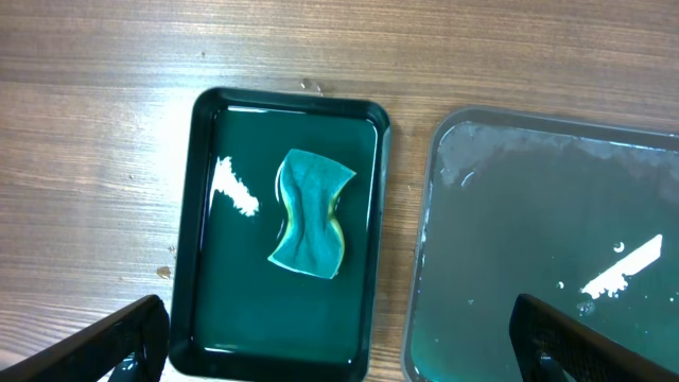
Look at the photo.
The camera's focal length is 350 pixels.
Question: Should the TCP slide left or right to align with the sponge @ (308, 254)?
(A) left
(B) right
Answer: (A)

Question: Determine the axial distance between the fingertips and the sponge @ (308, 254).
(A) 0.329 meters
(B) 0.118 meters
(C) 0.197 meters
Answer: (C)

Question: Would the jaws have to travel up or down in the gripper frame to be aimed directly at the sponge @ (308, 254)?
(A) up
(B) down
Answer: (B)

